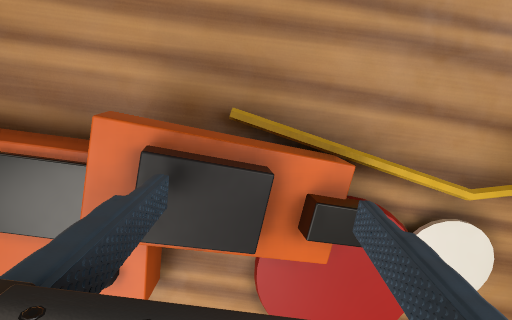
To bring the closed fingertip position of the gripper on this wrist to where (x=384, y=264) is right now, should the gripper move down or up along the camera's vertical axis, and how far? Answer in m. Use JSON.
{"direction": "down", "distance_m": 0.024}

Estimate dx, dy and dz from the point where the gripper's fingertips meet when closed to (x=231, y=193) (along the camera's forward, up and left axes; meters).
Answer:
(0.024, 0.005, 0.023)

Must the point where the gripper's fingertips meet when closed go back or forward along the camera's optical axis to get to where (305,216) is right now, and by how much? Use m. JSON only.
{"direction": "forward", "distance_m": 0.056}

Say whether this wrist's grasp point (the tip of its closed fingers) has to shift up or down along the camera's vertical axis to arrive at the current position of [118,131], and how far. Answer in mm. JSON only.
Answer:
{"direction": "up", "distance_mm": 51}

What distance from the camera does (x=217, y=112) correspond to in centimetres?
31.8

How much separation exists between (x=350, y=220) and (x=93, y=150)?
0.697 feet

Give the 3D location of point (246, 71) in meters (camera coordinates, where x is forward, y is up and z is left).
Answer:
(0.308, 0.091, 0.010)

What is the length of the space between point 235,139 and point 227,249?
0.09 metres

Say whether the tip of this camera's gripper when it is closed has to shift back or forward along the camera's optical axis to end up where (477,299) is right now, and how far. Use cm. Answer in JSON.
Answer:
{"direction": "back", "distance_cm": 9.7}

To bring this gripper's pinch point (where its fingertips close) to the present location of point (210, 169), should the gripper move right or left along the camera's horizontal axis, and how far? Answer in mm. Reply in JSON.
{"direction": "left", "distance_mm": 38}

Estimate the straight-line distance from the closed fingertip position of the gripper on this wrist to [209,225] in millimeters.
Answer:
52

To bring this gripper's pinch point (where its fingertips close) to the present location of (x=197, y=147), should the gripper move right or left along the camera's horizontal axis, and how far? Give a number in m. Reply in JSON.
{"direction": "left", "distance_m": 0.051}

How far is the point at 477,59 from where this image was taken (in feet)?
0.99

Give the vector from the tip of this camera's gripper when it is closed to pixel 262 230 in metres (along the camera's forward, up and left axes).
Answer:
(0.062, -0.033, -0.001)

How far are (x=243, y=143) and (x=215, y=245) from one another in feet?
0.28

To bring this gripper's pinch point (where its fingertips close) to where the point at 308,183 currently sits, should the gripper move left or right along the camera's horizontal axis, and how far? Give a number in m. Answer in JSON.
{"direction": "right", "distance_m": 0.042}

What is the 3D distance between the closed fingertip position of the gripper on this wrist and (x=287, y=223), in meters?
0.07

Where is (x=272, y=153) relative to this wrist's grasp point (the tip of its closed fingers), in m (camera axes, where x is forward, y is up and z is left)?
(0.047, 0.036, -0.009)

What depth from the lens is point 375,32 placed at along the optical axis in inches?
11.71

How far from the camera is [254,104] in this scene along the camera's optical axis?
1.034ft
